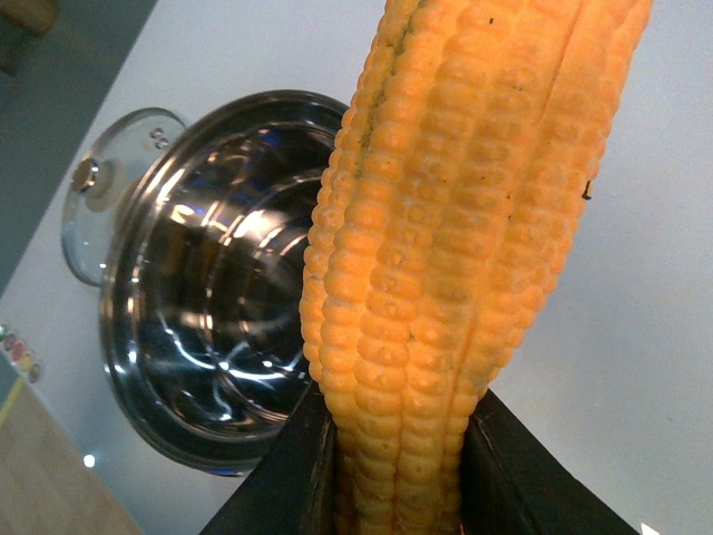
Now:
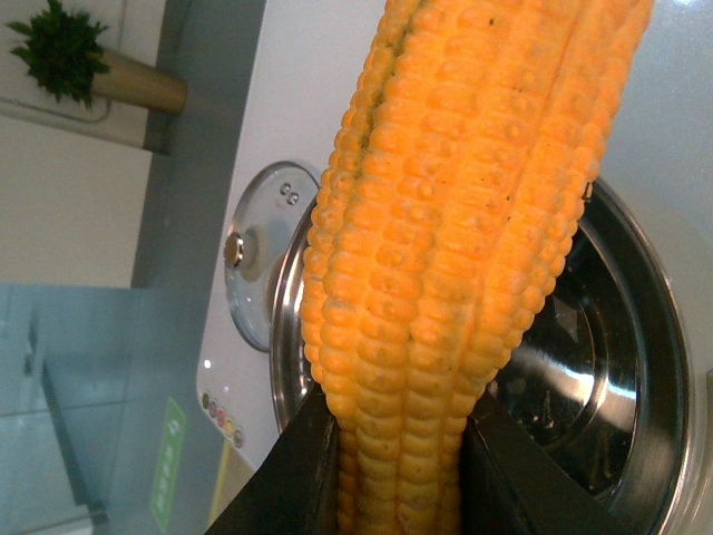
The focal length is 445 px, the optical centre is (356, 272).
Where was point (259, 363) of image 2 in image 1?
[84, 298]
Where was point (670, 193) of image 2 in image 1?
hidden
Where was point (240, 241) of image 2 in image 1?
[94, 168]
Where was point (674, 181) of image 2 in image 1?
hidden
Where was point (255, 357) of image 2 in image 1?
[81, 290]
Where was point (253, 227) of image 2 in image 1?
[112, 160]
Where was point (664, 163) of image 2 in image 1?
hidden
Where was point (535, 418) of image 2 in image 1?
hidden
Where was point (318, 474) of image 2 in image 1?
on the gripper
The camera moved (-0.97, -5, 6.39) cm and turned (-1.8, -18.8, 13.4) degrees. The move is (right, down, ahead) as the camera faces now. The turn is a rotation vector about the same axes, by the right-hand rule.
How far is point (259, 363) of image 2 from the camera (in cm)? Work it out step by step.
In image 1: (84, 298)
Lens distortion: small
Without the rotation = (84, 298) rotated by (1.8, 18.8, -13.4) degrees = (265, 320)
Shift in y = 320 - 363 = -43 px
Pixels from centre = 320 - 272 = 48 px
Depth = (focal length × move down - pixels from centre × move ahead) / shift = (445 × (-5) - 48 × 6.39) / (-43) = (-2225 - 306.72) / (-43) = -2531.72 / (-43) = 58.9 cm
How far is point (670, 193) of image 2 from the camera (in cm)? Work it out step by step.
In image 1: hidden, so can't triangulate
Estimated depth ≈ 25.3 cm
